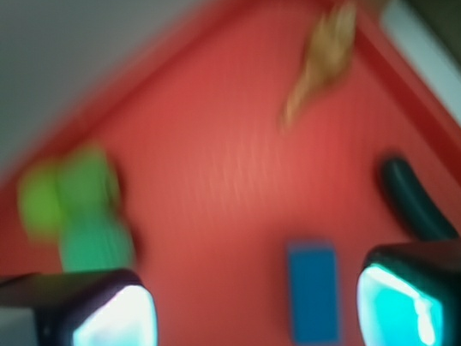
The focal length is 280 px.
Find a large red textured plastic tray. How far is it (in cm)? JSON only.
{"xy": [219, 187], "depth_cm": 19.1}
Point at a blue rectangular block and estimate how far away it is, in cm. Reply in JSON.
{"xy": [313, 263], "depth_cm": 17.7}
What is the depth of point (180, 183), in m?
0.191
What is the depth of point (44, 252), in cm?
18.6
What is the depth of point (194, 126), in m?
0.193
